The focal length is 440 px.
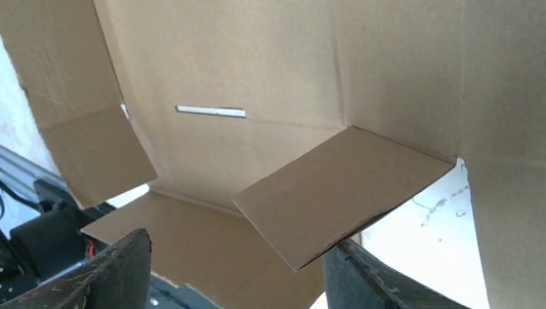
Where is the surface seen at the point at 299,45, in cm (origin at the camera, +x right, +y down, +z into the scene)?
(1.1, -4.5, 18.7)

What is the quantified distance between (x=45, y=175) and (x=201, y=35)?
359 mm

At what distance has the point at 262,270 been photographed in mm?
213

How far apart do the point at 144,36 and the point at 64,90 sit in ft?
0.210

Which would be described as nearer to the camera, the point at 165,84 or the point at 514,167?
the point at 514,167

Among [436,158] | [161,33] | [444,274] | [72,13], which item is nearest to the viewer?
[436,158]

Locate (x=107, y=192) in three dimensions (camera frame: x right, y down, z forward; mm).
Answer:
(-106, 24, 277)

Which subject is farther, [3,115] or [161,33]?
[3,115]

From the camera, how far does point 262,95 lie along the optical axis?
21.3 centimetres

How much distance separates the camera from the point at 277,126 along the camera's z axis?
214 millimetres

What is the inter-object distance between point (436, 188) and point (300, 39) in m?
0.080

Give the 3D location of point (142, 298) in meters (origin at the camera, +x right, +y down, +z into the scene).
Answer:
(-0.040, 0.044, 0.132)

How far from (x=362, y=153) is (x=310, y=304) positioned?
0.070 m

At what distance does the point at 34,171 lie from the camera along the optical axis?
0.513 meters

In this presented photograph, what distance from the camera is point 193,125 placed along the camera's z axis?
0.857ft

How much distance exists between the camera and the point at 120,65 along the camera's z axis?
0.289m

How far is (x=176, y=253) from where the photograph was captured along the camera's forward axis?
0.240 m

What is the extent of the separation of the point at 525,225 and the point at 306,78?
9.8 centimetres

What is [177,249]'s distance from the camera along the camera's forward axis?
9.56 inches

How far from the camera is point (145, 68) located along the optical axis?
0.888 ft

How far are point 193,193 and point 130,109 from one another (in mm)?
74

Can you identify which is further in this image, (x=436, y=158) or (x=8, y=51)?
(x=8, y=51)

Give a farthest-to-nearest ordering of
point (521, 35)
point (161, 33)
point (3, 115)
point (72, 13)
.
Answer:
point (3, 115) → point (72, 13) → point (161, 33) → point (521, 35)
